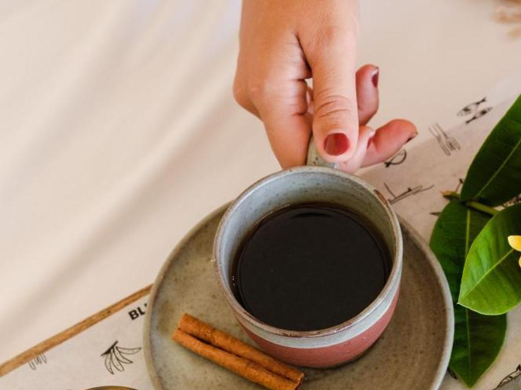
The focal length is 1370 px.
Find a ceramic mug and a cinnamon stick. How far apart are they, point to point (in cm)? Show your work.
Ceramic mug: pixel (311, 193), depth ≈ 63.4 cm
Cinnamon stick: pixel (239, 365), depth ≈ 64.9 cm
Gap in the image plane ≈ 8.8 cm
Depth gap = 64.9 - 63.4 = 1.5 cm
Total distance = sqrt(gap in the image plane^2 + depth gap^2) = sqrt(8.8^2 + 1.5^2) = 8.9 cm
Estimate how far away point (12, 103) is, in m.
0.773
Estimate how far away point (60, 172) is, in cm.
76.4
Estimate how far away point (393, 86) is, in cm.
78.0
